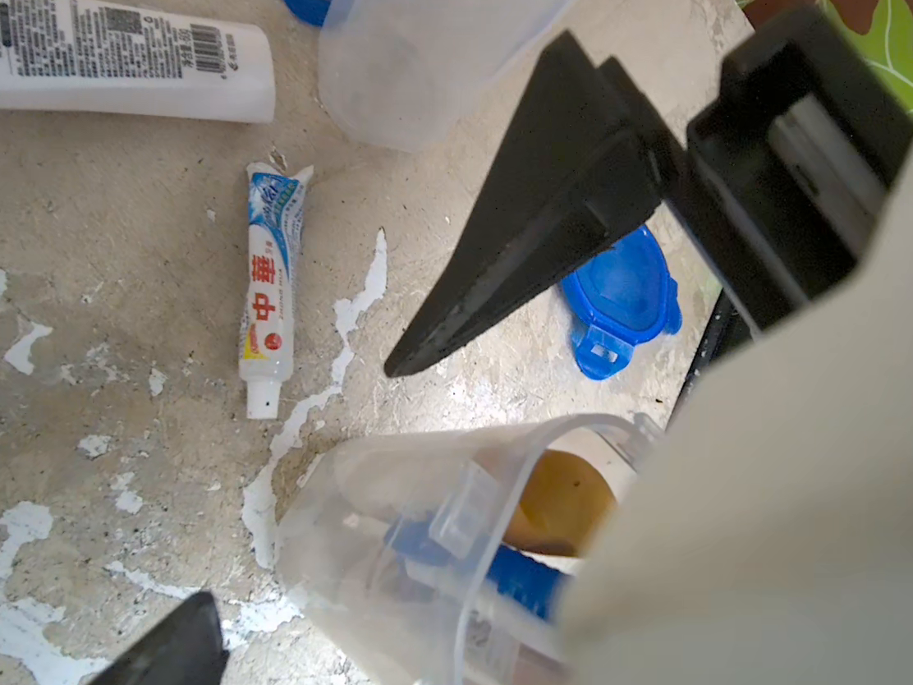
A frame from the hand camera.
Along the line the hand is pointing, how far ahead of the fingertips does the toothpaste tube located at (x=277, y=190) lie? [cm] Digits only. 16.0
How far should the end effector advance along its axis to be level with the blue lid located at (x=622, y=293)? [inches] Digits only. 9.4
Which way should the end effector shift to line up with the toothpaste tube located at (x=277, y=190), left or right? left
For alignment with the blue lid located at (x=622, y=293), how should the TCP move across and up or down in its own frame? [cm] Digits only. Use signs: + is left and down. -7.7, 5.2
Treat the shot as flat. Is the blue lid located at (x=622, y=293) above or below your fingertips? above
